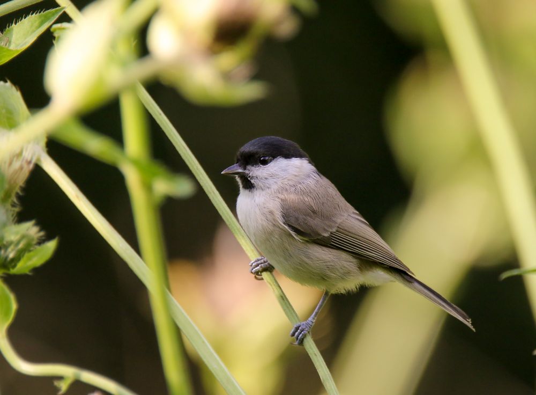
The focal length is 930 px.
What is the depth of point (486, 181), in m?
0.225
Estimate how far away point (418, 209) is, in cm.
23.1
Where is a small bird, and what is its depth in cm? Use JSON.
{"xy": [311, 228], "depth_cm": 23.1}
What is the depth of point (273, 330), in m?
0.181
